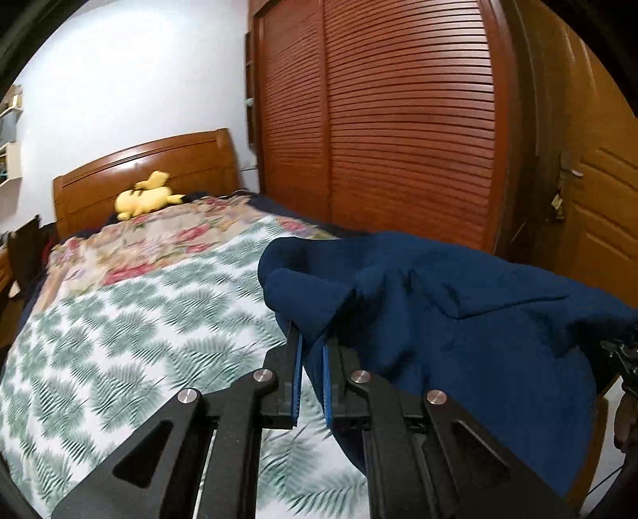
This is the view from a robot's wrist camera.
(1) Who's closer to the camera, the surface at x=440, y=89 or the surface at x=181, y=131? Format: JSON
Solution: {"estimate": "surface at x=440, y=89"}
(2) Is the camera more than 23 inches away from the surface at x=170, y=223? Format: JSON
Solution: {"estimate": true}
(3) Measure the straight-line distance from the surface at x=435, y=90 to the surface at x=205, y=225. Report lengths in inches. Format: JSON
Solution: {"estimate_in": 43.4}
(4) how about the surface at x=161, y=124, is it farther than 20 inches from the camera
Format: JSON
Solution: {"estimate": true}
